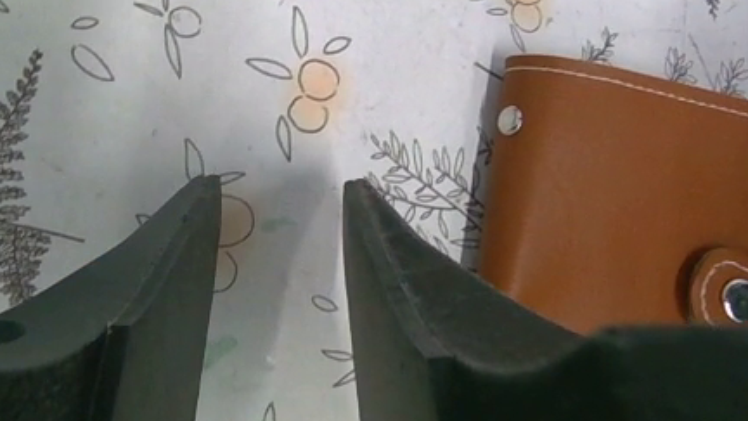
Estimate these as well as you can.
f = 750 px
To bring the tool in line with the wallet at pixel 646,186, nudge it right.
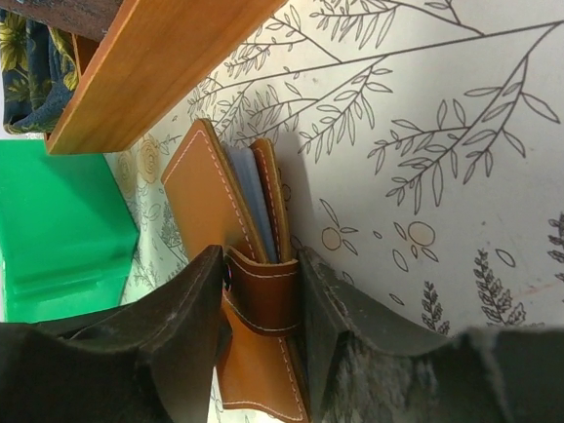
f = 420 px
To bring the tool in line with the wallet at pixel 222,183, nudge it left.
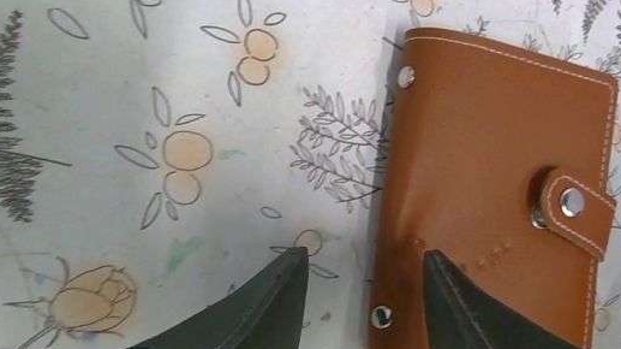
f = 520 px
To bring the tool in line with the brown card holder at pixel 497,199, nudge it right.
